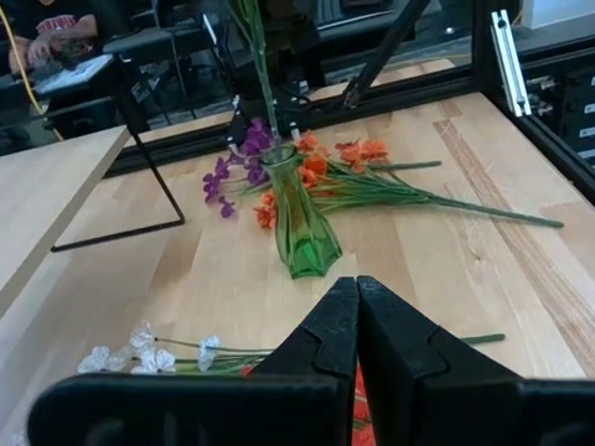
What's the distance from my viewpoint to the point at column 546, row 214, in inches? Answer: I'd estimate 15.7 inches.
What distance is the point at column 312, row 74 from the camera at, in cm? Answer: 94.4 centimeters or so.
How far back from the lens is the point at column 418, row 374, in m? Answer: Estimated at 0.058 meters.
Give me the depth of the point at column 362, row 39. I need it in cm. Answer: Its depth is about 90.3 centimeters.
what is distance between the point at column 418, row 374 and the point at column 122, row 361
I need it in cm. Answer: ~38.3 centimeters
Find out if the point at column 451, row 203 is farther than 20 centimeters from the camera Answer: Yep.
